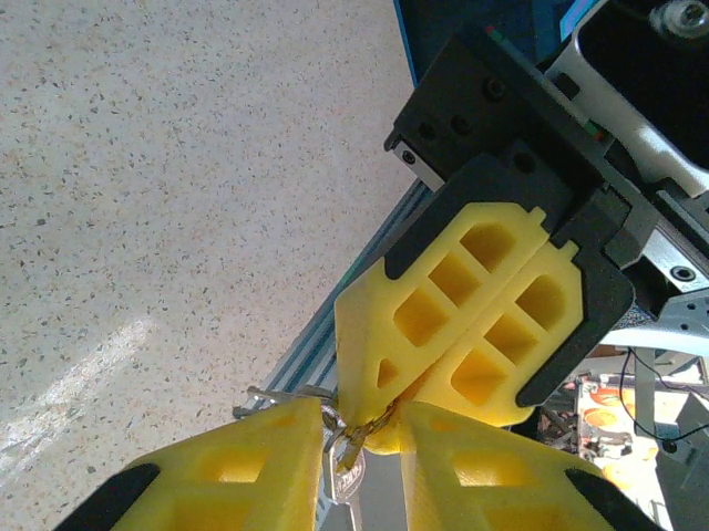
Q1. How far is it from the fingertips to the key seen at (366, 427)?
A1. 0.2 inches

